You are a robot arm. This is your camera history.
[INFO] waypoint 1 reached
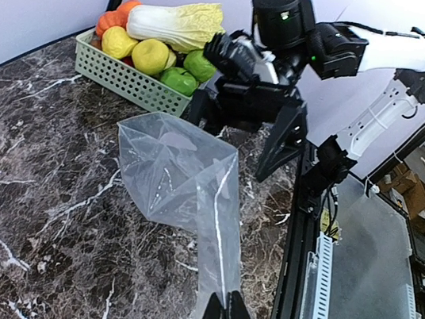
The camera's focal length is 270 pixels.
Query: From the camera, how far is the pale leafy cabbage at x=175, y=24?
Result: 485 mm.
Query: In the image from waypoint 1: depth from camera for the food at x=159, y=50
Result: 484 mm.
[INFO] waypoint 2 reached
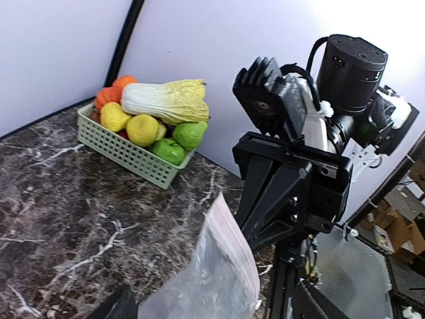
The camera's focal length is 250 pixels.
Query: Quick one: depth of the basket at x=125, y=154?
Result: 566 mm.
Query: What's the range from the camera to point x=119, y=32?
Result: 736 mm.
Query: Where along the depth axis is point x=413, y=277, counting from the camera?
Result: 2285 mm.
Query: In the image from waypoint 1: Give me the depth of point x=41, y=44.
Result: 565 mm.
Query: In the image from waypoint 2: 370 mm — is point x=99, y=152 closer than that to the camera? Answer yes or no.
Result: No.
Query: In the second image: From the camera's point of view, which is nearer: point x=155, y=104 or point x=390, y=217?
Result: Point x=155, y=104.
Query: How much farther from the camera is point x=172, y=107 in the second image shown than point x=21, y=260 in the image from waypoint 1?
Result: 279 mm.
